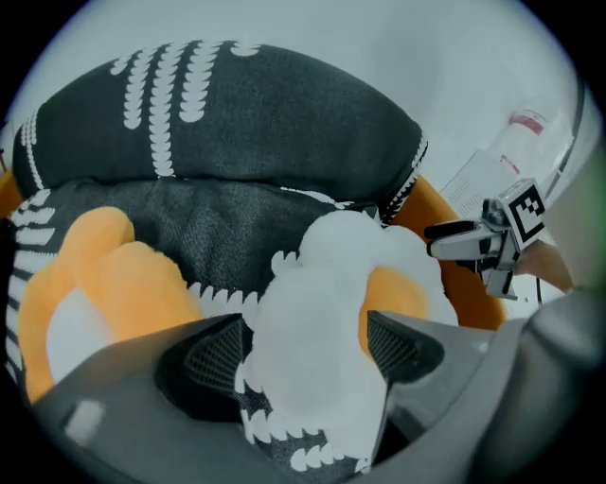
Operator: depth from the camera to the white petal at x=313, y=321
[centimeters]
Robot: About 11.4 cm from the camera.
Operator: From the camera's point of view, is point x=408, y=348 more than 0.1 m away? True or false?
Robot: False
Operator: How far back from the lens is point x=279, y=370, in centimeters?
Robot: 8.9 cm, roughly.
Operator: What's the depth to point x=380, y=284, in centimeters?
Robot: Looks like 16.3 cm.
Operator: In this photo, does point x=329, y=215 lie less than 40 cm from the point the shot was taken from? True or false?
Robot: True
